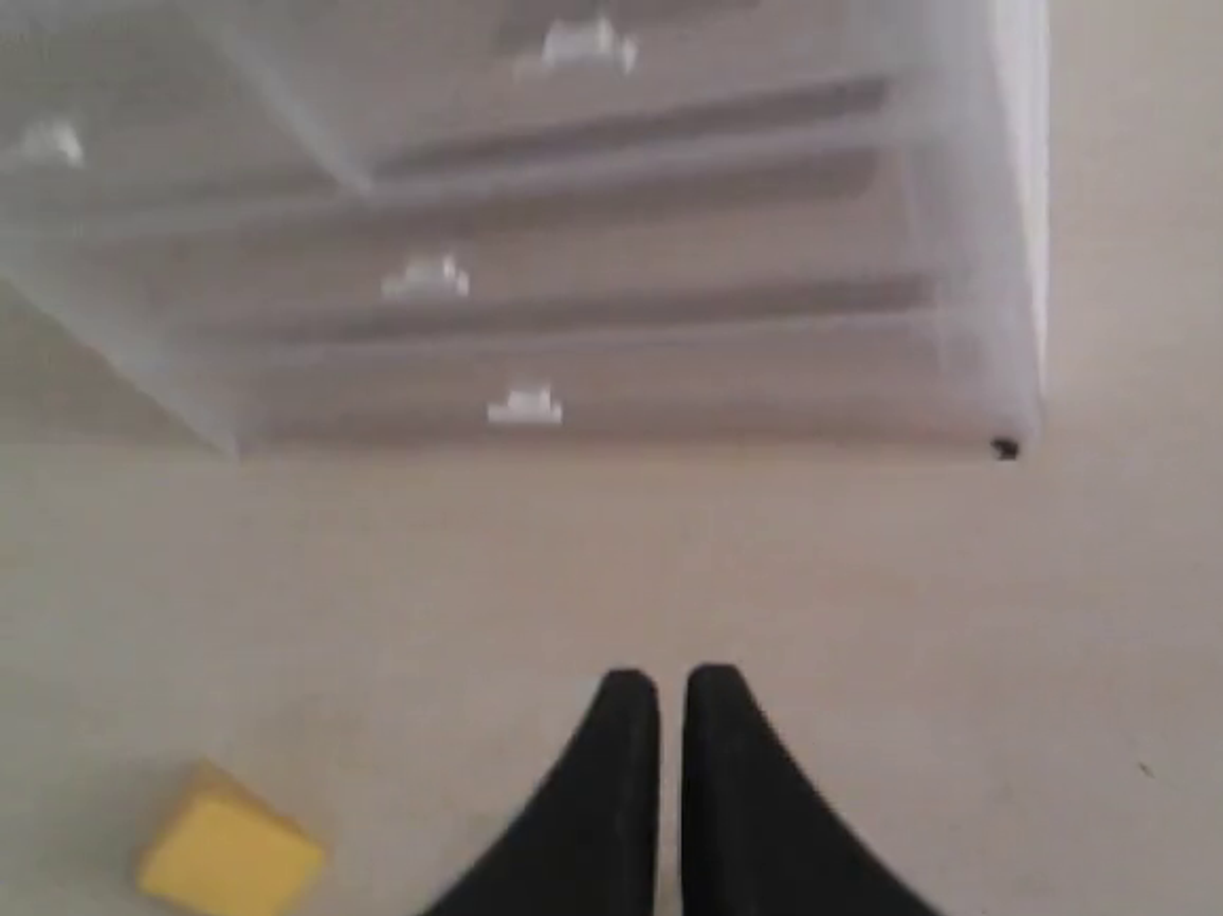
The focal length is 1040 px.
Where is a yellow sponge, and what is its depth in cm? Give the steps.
Location: (227, 857)
Opposite edges: (167, 822), (295, 902)
Span in pixels = sqrt((295 - 167)^2 + (902 - 822)^2) = 151 px
True span: about 5.1 cm
Distance from the camera = focal length * true span / span in pixels = 1040 * 5.1 / 151 = 35.1 cm
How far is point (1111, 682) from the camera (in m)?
0.301
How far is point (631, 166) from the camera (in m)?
0.279
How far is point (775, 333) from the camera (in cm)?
33.1
